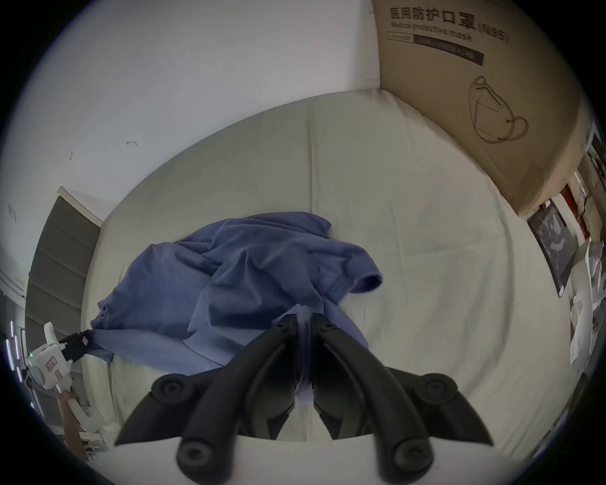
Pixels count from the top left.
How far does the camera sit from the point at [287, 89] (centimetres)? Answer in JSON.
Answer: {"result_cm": 43.2}
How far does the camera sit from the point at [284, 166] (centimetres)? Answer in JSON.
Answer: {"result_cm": 29.2}
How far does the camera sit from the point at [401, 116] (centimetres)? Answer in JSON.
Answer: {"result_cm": 31.5}
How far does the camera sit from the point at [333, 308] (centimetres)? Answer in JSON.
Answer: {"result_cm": 16.7}
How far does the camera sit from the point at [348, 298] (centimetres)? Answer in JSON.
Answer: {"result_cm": 17.5}
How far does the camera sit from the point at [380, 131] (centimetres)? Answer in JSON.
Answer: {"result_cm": 29.2}
